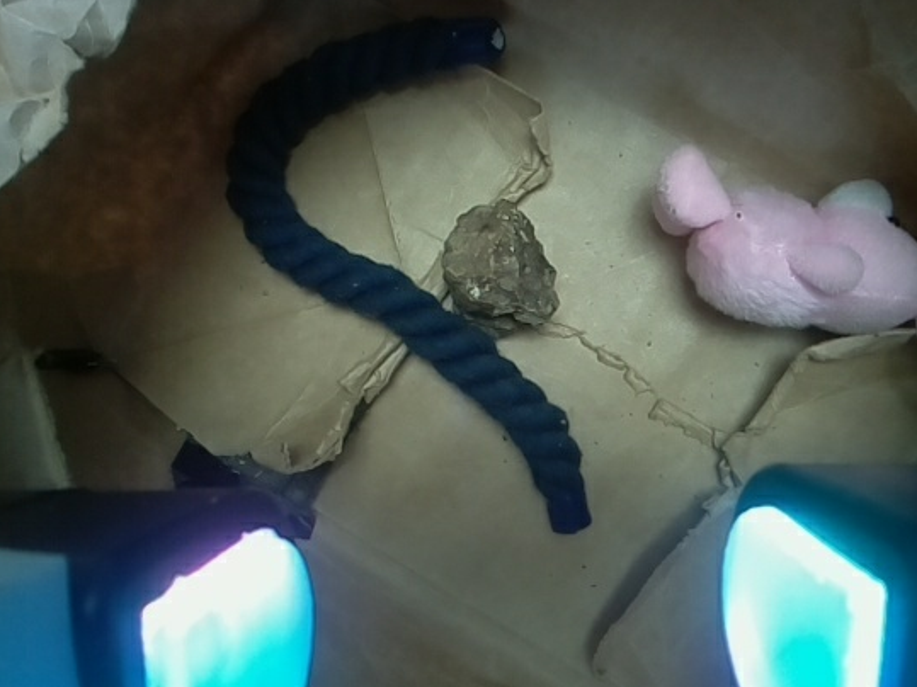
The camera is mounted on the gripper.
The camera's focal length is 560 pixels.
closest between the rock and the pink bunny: The pink bunny.
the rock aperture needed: 0.030 meters.
